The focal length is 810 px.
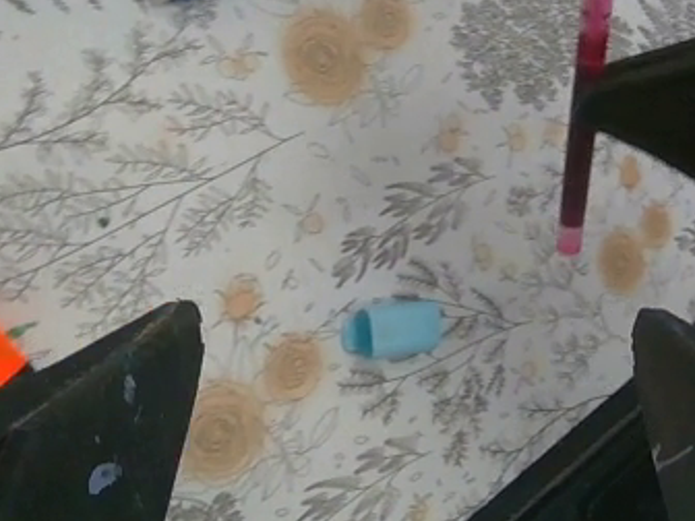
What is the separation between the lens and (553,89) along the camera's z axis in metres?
0.448

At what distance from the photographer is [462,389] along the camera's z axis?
0.407 meters

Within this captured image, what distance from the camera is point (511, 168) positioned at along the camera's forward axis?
429 mm

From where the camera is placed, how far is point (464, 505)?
0.405 meters

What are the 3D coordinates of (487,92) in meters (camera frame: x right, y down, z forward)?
(0.074, -0.089, 0.423)

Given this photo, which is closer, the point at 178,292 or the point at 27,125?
the point at 27,125

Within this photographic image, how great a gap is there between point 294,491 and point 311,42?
19.9 cm

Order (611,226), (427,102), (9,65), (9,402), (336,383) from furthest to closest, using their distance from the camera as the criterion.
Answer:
(611,226)
(427,102)
(336,383)
(9,65)
(9,402)

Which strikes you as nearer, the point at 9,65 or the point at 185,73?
the point at 9,65

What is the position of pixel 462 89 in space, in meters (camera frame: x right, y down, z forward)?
(0.060, -0.088, 0.414)

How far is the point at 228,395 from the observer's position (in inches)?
13.56

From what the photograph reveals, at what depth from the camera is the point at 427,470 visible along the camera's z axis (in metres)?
0.394

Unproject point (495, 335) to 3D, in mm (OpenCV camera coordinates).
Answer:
(77, 39, 419)

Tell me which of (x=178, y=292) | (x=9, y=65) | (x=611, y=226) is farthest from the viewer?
(x=611, y=226)

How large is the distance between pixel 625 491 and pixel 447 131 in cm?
23.2

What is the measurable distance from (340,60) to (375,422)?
169mm

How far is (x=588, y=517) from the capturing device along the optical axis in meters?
0.446

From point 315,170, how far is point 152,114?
7.6 cm

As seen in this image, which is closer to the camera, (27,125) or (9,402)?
(9,402)

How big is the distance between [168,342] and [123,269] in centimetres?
19.9

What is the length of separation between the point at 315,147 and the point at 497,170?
108 mm

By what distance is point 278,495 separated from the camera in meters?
0.355

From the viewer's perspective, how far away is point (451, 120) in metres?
0.410
